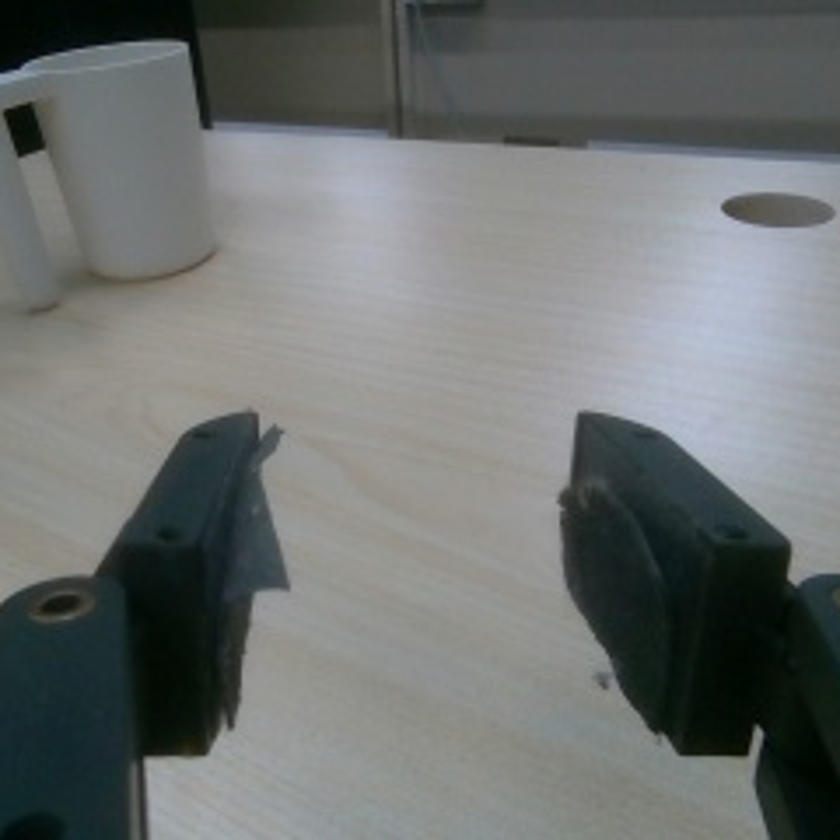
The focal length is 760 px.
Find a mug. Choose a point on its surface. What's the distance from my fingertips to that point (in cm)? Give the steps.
Where the fingertips would meet: pixel (405, 463), depth ≈ 11.2 cm
Mug: pixel (113, 159), depth ≈ 33.3 cm
Ahead = object depth - fingertip depth = 33.3 - 11.2 = 22.1 cm
Right of the fingertips ≈ -11.0 cm
Down from the fingertips ≈ -12.1 cm
Distance = √(ahead² + right² + down²) = √(22.1² + (-11.0)² + (-12.1)²) = 27.5 cm
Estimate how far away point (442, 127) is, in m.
1.656
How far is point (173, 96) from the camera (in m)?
0.335
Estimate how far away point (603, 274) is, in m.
0.327
